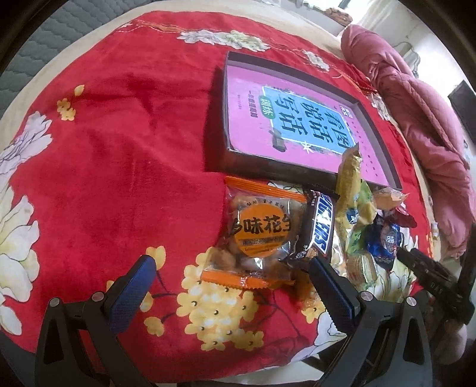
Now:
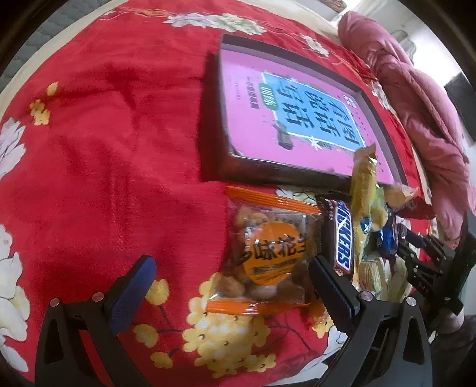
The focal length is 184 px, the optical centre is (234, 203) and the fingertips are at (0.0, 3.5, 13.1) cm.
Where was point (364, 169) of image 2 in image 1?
[348, 165]
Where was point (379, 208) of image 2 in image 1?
[365, 201]
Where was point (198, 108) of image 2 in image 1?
[205, 115]
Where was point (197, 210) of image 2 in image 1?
[199, 192]
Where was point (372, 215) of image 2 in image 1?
[358, 208]
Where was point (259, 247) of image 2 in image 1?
[248, 222]
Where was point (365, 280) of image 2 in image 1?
[355, 271]
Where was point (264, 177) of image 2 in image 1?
[259, 171]
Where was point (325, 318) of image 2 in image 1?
[314, 303]
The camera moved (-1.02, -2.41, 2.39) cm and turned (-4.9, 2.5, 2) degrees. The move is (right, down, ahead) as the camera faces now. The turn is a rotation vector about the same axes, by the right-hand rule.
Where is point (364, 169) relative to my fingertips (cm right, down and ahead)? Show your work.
In image 1: (348, 165)
Lens distortion: too large to triangulate
Depth ≈ 12.9 cm
Right of the camera ≈ 11.3 cm
Down from the camera ≈ -3.0 cm
From the fingertips = (right, down, depth) - fingertips = (11.3, -3.0, 12.9) - (0.0, 3.5, 13.1) = (11.3, -6.5, -0.2) cm
If I closed now, would that point be between the fingertips? no
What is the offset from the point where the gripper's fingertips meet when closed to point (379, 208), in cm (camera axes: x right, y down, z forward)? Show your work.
In image 1: (365, 201)
Lens distortion: too large to triangulate
Depth ≈ 13.7 cm
Right of the camera ≈ 14.0 cm
Down from the camera ≈ 0.4 cm
From the fingertips = (right, down, depth) - fingertips = (14.0, 0.4, 13.7) - (0.0, 3.5, 13.1) = (14.0, -3.1, 0.6) cm
If I closed now, would that point be between the fingertips? no
